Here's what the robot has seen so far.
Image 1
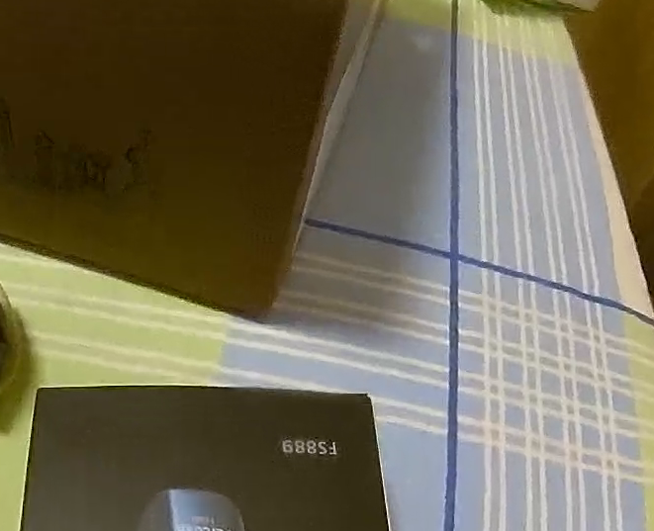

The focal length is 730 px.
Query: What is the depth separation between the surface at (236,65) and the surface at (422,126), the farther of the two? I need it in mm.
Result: Around 156 mm, I think.
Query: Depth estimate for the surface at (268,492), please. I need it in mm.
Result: 135 mm.
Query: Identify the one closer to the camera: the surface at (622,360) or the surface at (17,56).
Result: That would be the surface at (17,56).
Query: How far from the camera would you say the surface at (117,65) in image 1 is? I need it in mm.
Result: The depth is 182 mm.
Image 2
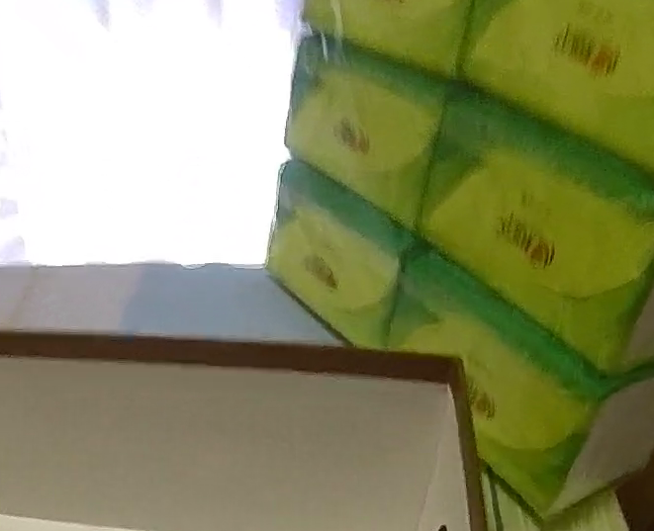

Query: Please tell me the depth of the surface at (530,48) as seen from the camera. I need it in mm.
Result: 315 mm from the camera.
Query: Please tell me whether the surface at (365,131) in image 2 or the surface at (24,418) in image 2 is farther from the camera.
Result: The surface at (365,131) in image 2 lies farther out.
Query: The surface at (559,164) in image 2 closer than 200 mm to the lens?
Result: No.
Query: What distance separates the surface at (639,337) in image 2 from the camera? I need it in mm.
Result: Depth: 294 mm.
